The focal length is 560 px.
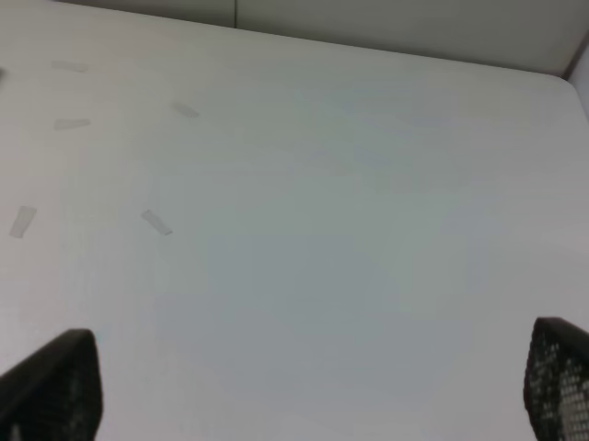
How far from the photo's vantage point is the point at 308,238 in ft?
1.563

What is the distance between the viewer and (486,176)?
556mm

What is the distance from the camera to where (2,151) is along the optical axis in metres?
0.489

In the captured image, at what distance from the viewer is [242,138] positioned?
0.544 meters

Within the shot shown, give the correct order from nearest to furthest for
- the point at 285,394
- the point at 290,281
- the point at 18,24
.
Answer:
the point at 285,394 < the point at 290,281 < the point at 18,24

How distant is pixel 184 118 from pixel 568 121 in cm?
42.2

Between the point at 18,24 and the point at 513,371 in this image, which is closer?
the point at 513,371

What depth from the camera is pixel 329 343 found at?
1.365 feet

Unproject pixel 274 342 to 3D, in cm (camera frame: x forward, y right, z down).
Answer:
(41.0, -1.6, 8.9)

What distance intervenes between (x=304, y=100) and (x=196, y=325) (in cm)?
28.7

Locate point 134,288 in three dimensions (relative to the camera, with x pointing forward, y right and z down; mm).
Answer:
(422, -121, 50)

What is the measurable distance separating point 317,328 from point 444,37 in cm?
41.8

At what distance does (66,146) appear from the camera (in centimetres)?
50.4

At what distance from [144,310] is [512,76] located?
513mm

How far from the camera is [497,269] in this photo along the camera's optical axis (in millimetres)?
482

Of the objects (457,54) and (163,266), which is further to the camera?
(457,54)

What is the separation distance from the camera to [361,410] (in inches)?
15.21

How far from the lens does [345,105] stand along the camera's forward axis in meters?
0.598

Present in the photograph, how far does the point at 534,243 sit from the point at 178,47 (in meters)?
0.419

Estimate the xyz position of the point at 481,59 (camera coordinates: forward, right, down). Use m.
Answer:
(0.688, 0.225, -0.197)

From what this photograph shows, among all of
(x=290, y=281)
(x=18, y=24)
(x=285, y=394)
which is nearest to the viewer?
(x=285, y=394)

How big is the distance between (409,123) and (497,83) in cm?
14.8

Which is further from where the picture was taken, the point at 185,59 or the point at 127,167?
the point at 185,59
